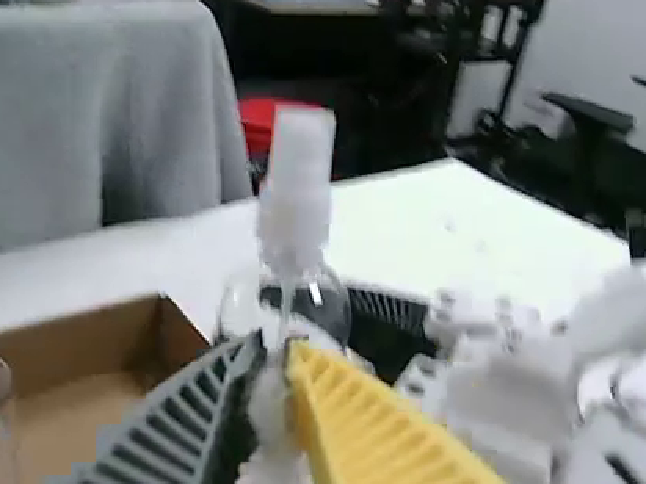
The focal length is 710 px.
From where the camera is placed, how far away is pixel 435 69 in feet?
7.448

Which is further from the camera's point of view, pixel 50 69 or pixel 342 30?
pixel 342 30

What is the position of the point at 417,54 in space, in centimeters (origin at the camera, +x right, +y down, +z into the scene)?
(30.8, -61.1, 226.4)

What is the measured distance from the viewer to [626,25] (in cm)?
220.3

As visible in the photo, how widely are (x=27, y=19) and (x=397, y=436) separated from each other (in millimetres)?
508

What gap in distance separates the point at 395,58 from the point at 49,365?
85.60 inches

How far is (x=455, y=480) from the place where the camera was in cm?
9.4

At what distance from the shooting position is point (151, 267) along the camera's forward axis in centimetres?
60.6

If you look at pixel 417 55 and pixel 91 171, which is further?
pixel 417 55

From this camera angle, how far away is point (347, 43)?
2.515m

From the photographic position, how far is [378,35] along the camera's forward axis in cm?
253.1

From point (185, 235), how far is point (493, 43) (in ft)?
6.182

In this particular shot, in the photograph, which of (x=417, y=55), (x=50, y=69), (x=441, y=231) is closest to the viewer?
(x=50, y=69)

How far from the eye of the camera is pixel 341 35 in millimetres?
2491

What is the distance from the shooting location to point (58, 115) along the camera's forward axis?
55.9cm

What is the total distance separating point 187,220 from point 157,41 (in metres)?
0.177

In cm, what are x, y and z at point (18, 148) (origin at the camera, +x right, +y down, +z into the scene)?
(-23.7, -7.3, 54.8)
